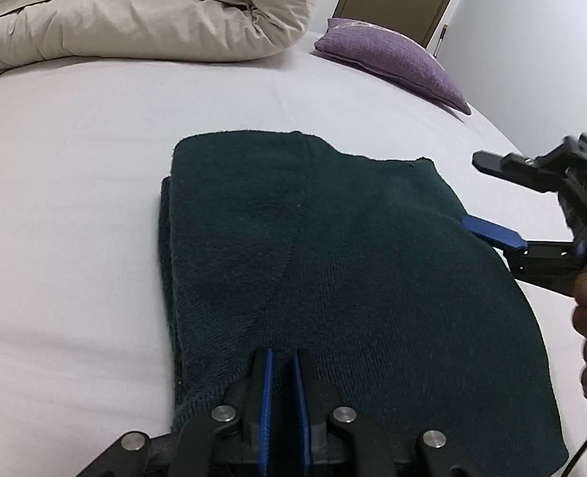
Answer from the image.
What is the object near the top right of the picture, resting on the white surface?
It is a purple cushion.
3.6 inches — is the white bed at (35, 260) closer than that to the camera? Yes or no?
No.
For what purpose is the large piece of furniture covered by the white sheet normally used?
Sleeping or resting
Which is nearest the camera out of the point at (99, 211) and the point at (38, 298)?
The point at (38, 298).
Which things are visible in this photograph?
The photograph shows a folded dark green cloth, a bed with a white sheet, a purple cushion, bunched beige bedding, and parts of black and blue grippers.
between the point at (164, 237) and the point at (407, 467) which is further from camera
The point at (164, 237).
Is it the case that the point at (264, 96) is closer to the camera than the point at (34, 253)? Yes or no?
No.
